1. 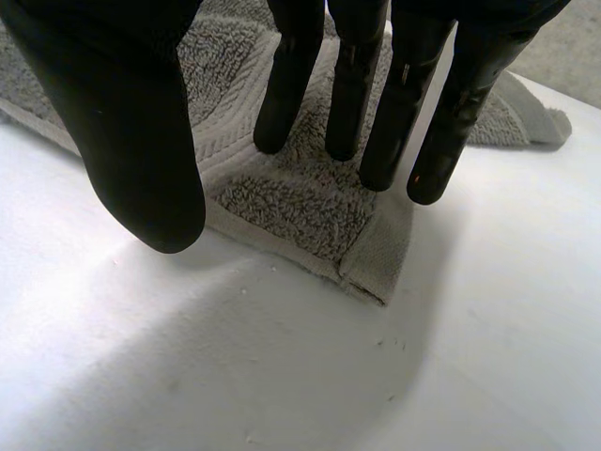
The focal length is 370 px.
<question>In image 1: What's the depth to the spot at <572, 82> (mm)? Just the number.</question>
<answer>486</answer>
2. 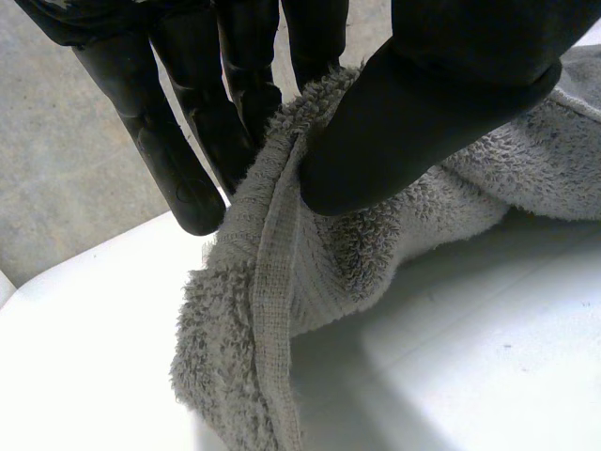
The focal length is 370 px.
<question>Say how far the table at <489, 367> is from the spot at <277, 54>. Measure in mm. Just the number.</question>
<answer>618</answer>
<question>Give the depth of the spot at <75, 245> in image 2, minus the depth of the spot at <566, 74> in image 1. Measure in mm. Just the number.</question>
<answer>125</answer>
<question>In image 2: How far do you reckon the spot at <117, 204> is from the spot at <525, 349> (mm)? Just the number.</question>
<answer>621</answer>
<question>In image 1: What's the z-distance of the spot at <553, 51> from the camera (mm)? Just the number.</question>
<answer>485</answer>
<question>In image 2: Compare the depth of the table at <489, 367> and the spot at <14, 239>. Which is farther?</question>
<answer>spot at <14, 239></answer>
